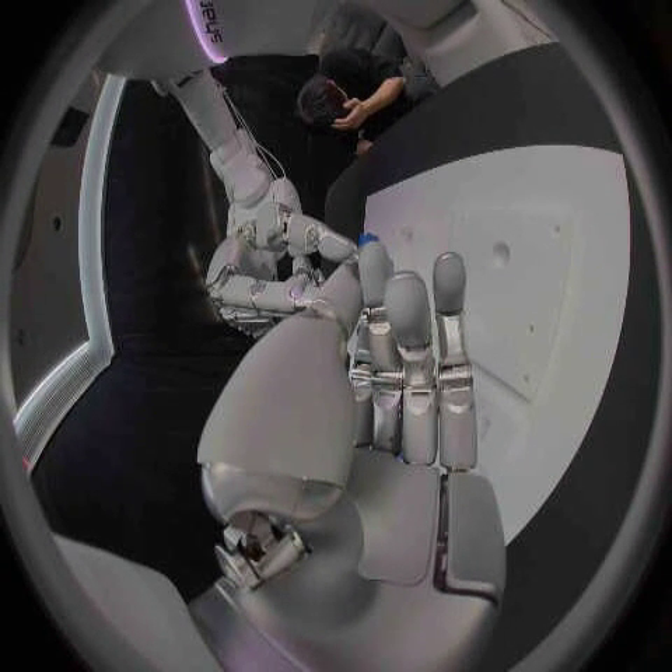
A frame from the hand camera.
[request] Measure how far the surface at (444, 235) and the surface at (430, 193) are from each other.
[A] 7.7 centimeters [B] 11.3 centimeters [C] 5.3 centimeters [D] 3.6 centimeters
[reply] C
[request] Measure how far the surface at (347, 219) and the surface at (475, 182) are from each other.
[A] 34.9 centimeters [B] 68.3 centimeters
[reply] A
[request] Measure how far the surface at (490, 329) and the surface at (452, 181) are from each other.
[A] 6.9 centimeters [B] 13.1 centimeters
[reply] B
